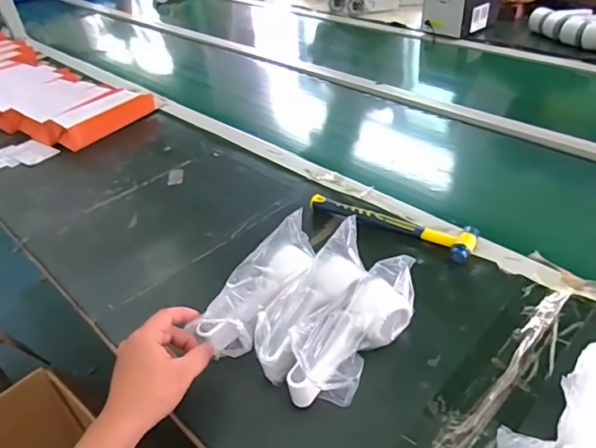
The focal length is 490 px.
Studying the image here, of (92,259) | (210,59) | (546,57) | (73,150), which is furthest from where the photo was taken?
(210,59)

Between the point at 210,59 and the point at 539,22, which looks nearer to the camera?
the point at 539,22

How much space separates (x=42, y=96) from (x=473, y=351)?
40.89 inches

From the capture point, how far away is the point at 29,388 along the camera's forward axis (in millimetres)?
935

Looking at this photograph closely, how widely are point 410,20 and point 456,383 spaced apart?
48.64 inches

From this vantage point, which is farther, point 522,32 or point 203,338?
point 522,32

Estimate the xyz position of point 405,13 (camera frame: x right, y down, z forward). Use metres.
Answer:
(0.327, -0.638, 1.487)

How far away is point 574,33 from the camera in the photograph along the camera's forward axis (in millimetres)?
1176

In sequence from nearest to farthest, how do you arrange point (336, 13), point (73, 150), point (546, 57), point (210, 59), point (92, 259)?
point (92, 259) → point (73, 150) → point (546, 57) → point (336, 13) → point (210, 59)

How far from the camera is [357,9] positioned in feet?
5.022

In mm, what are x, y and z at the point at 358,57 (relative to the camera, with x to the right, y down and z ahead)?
(231, -632, 1860)

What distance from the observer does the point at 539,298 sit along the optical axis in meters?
0.578

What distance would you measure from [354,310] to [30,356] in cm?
93.1

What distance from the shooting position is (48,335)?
141.3 cm

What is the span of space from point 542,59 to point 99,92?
1059 mm

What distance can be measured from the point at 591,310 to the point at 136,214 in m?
0.649

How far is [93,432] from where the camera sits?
42.5cm

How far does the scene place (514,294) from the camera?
0.588 metres

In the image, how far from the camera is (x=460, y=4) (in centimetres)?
123.7

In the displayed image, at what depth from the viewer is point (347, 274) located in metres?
0.558

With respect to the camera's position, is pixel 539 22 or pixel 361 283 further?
pixel 539 22

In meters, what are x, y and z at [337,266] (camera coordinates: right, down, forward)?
(0.045, 0.049, 0.560)

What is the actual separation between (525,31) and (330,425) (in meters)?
1.307
